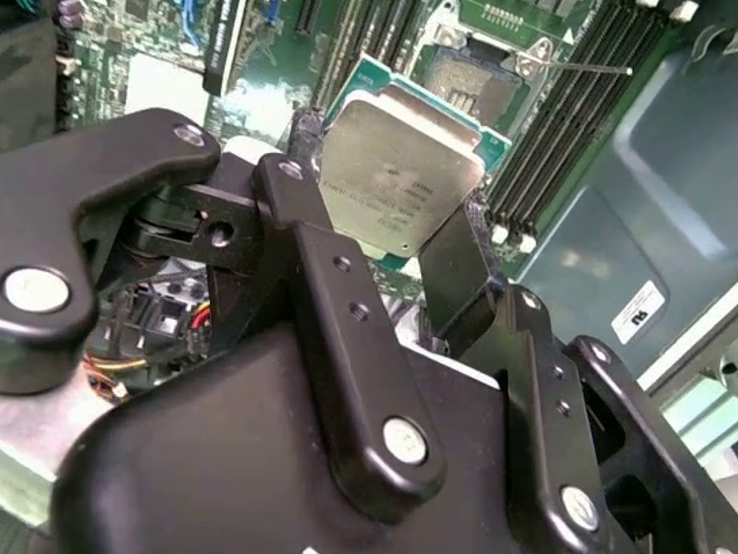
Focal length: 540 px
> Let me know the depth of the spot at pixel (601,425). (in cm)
12.0
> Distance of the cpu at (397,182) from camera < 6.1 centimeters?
no
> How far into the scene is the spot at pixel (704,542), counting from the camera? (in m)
0.088
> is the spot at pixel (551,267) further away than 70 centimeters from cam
no
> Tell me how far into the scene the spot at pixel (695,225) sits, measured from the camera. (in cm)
24.4
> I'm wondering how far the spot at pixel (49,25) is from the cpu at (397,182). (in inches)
8.6
